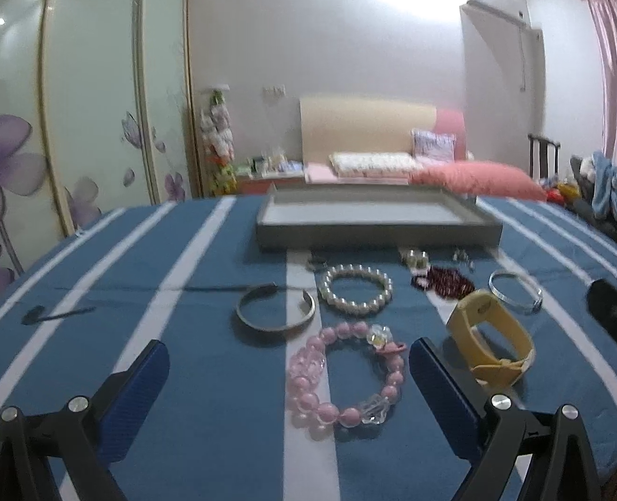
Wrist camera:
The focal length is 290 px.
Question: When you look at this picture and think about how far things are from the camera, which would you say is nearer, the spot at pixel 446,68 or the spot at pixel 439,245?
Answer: The spot at pixel 439,245.

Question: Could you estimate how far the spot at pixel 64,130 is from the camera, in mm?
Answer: About 696 mm.

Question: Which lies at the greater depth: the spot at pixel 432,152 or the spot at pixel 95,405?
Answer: The spot at pixel 432,152.

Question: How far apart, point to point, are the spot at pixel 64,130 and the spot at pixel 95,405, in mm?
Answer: About 1141 mm.

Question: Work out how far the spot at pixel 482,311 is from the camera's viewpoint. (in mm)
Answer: About 193 mm.

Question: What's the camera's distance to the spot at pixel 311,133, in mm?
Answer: About 2167 mm.

